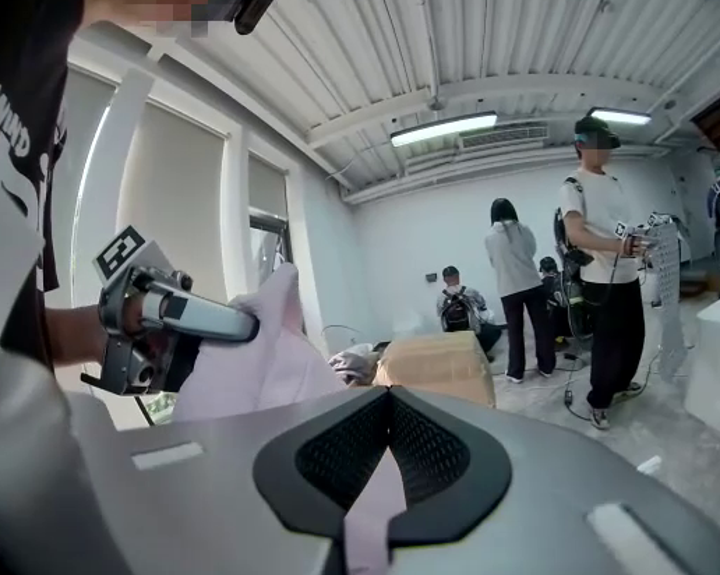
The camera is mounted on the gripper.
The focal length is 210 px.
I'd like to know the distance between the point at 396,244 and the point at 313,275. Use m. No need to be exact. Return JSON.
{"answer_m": 1.6}
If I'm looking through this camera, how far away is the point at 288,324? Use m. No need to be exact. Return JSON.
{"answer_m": 0.2}
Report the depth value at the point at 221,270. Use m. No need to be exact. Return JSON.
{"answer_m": 1.4}
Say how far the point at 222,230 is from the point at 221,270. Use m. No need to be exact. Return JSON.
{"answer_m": 0.3}
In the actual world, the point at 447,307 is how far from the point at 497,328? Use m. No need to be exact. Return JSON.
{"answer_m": 0.7}
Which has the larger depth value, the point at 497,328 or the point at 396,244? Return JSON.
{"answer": "point at 396,244"}
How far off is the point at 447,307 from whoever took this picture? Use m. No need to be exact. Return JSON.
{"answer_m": 1.9}
